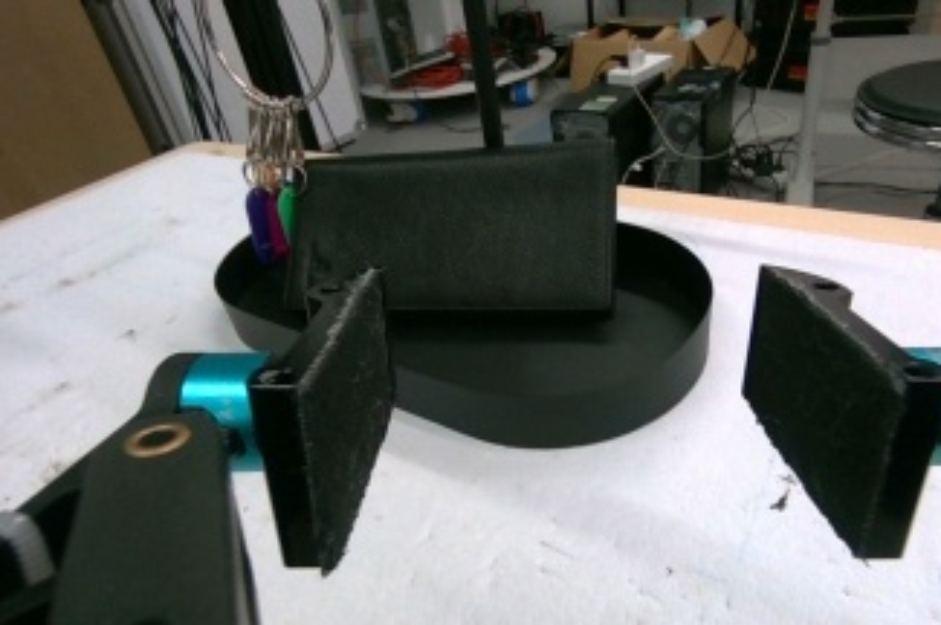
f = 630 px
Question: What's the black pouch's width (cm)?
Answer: 8.7 centimeters

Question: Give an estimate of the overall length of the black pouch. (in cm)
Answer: 18.2 centimeters

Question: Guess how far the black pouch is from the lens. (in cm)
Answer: 33.5 centimeters

